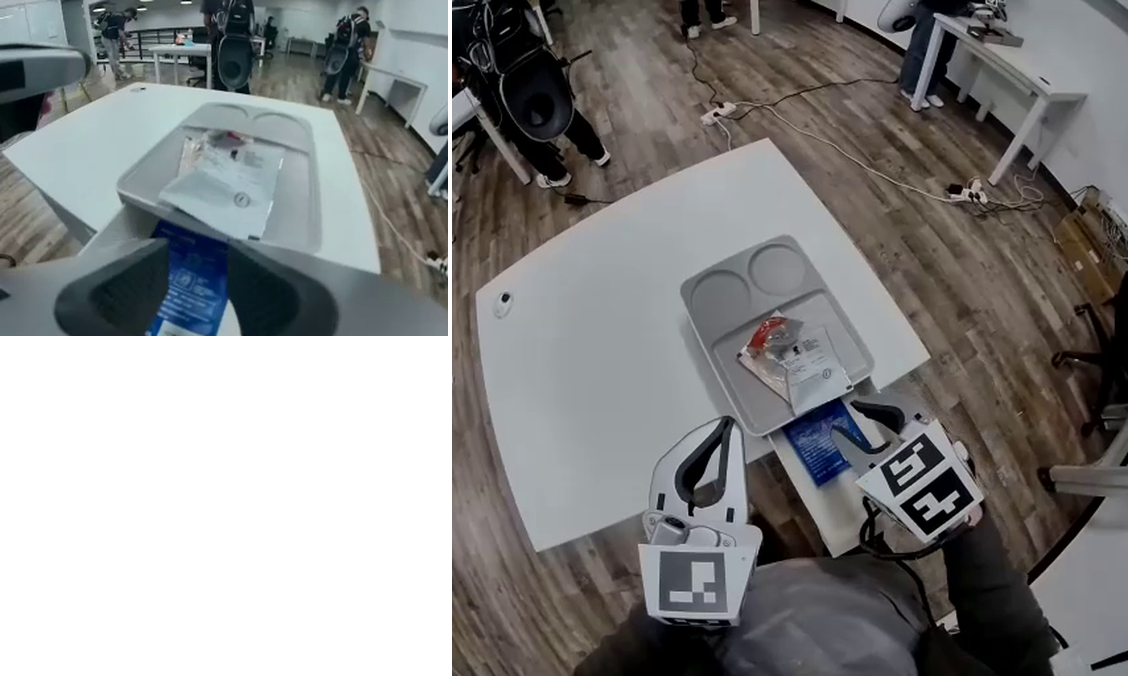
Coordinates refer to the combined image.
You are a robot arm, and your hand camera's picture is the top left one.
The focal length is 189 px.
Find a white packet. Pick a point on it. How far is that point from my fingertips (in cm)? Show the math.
Where the fingertips would meet: pixel (187, 235), depth ≈ 10.7 cm
White packet: pixel (228, 187), depth ≈ 16.6 cm
Ahead = object depth - fingertip depth = 16.6 - 10.7 = 5.9 cm
Right of the fingertips ≈ 3.2 cm
Down from the fingertips ≈ -1.7 cm
Straight-line distance = sqrt(ahead^2 + right^2 + down^2) = sqrt(5.9^2 + 3.2^2 + (-1.7)^2) = 6.9 cm
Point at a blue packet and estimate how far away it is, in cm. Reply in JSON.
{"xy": [190, 294], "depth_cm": 15.1}
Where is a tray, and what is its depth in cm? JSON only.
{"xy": [299, 196], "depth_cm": 16.8}
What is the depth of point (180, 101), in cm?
60.9
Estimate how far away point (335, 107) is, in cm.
251.6
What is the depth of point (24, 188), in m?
1.236
